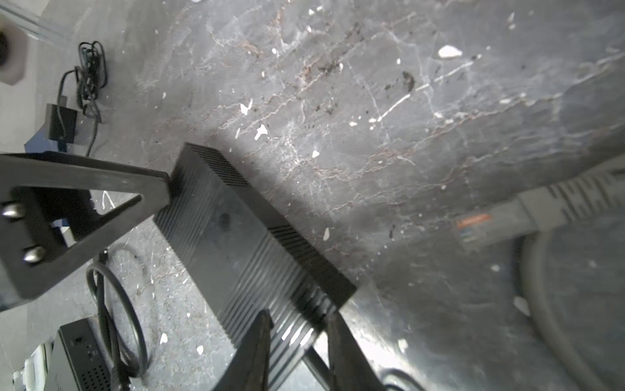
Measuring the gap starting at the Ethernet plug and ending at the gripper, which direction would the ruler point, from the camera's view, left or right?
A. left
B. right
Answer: A
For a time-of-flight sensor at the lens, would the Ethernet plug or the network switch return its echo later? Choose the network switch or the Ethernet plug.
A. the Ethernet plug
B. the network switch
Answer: B
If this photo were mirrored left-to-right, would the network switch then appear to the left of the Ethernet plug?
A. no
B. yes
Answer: A
